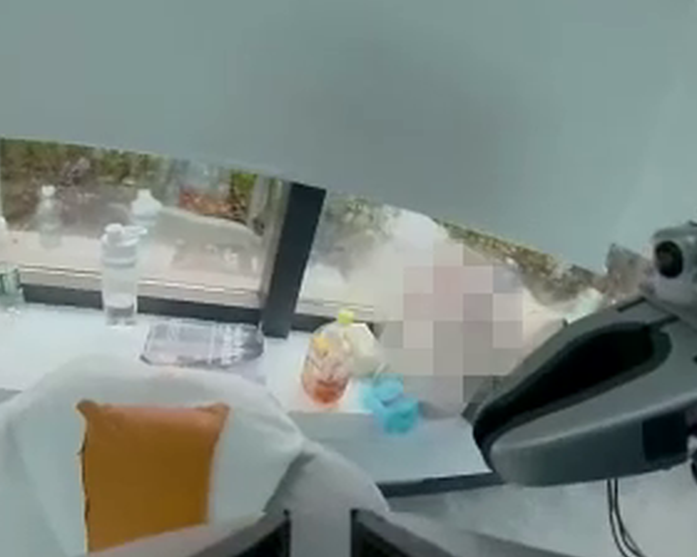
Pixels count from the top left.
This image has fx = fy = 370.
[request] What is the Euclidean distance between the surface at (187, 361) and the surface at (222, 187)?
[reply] 47.3 cm
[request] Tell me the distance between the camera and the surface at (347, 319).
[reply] 73.2 cm
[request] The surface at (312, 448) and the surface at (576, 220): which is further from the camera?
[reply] the surface at (576, 220)
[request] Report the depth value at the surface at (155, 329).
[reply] 76.0 cm
